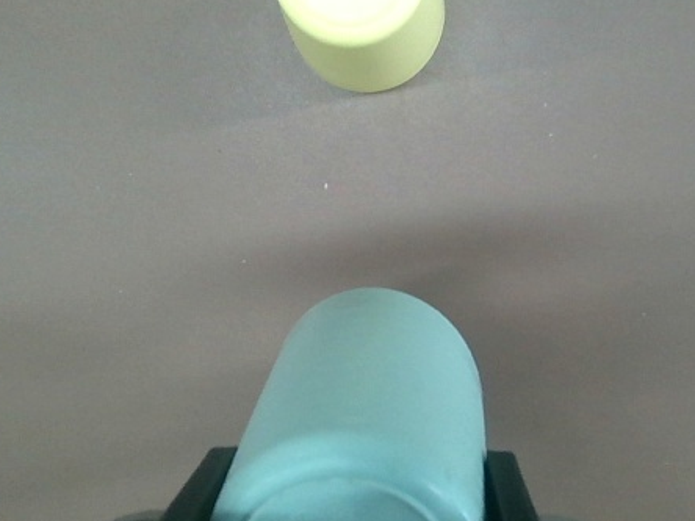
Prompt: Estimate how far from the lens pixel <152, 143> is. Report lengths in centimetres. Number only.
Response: 32

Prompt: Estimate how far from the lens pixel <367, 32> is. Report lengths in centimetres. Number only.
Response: 22

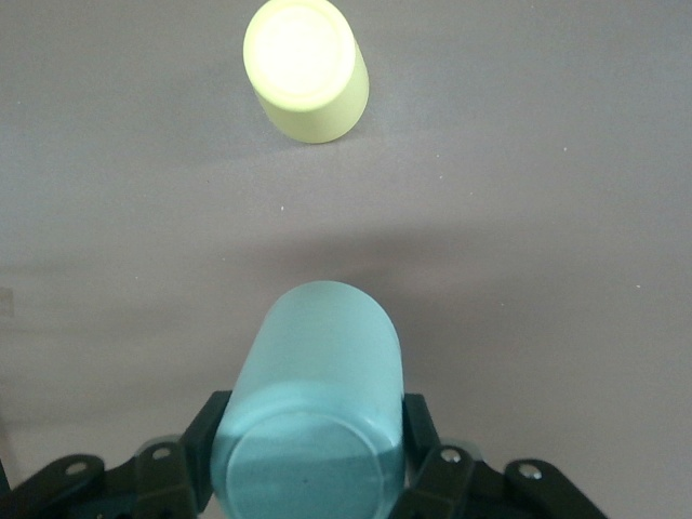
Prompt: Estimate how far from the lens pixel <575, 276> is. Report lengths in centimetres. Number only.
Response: 31

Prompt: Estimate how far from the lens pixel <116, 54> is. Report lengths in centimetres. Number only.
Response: 29

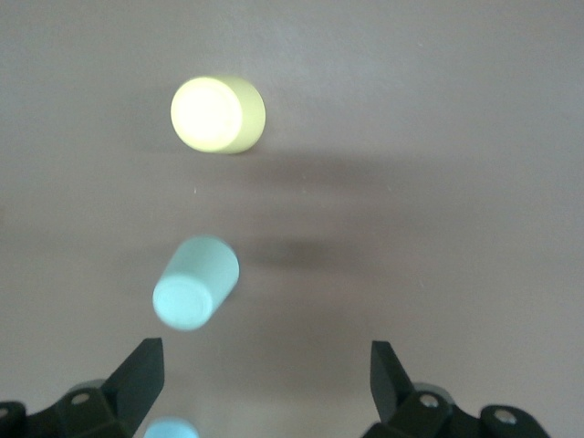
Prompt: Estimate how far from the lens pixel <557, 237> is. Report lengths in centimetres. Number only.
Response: 37

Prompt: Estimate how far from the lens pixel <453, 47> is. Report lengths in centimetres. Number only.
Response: 33

